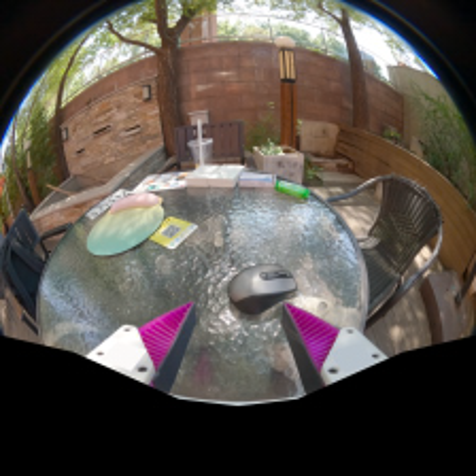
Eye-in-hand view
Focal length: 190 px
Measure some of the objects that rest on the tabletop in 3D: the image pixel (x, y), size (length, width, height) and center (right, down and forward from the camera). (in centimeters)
gray computer mouse: [253, 290], [8.5, 5.0, 3.5], [3.2, 6.7, 23.2] cm

